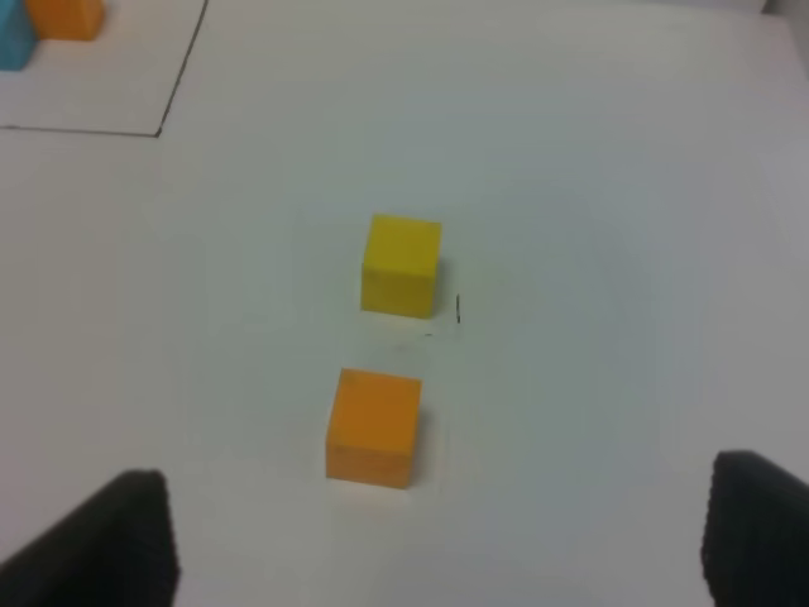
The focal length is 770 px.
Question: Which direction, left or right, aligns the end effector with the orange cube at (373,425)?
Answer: left

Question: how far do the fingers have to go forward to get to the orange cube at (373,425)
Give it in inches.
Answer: 8.4 inches

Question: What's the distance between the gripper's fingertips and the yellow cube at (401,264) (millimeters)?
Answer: 307 millimeters

